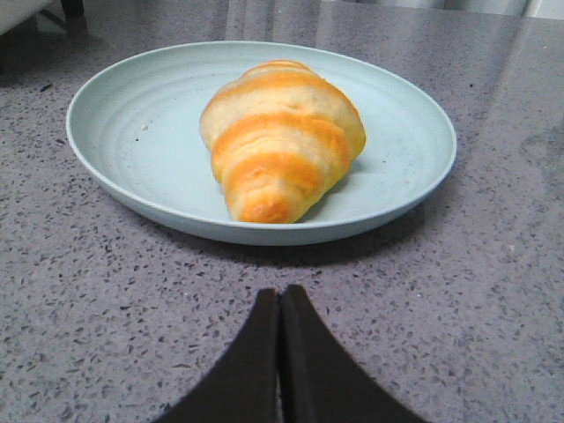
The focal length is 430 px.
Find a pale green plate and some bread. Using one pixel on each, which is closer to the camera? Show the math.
Pale green plate: at (115, 132), depth ≈ 24.0 cm
Bread: at (277, 137), depth ≈ 18.8 cm
Compare the depths: 18.8 < 24.0
Closer to the camera: bread
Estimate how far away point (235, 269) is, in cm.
17.8
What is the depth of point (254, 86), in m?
0.203
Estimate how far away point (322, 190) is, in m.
0.198
